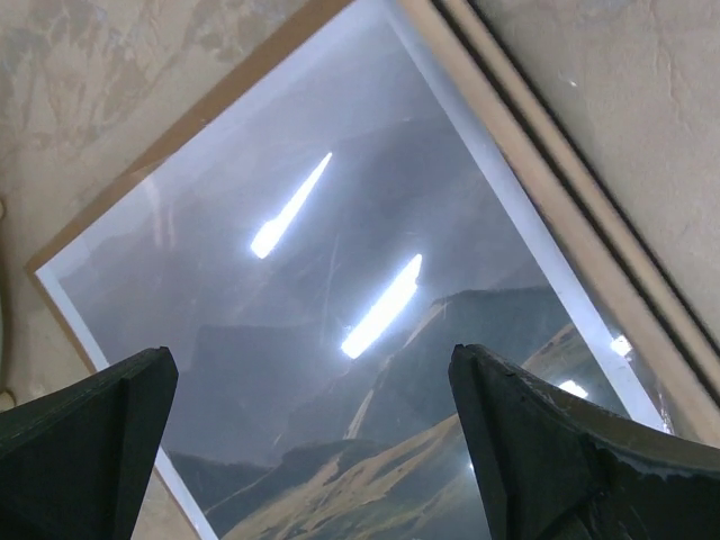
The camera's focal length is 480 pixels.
**Tell me the distance from the camera to the surface at [699, 352].
(A) 10.1 centimetres
(B) 15.4 centimetres
(C) 6.6 centimetres
(D) 23.6 centimetres**
D

**Check whether the surface at [407, 389] lies at a greater depth than the surface at [552, 109].
(A) No
(B) Yes**
B

**The surface at [698, 388] and the surface at [120, 307]: which of them is farther from the lens?
(A) the surface at [698, 388]
(B) the surface at [120, 307]**
B

**Can you tell me whether the surface at [28, 246] or the surface at [250, 190] is closer to the camera?
(A) the surface at [250, 190]
(B) the surface at [28, 246]**
A

**Q: distance between the surface at [698, 388] and the surface at [250, 190]?
(A) 25.3 centimetres
(B) 44.9 centimetres**
A

**Between the surface at [28, 246] and the surface at [120, 307], what's the distance?
(A) 33.7 centimetres
(B) 17.1 centimetres
(C) 8.6 centimetres**
C

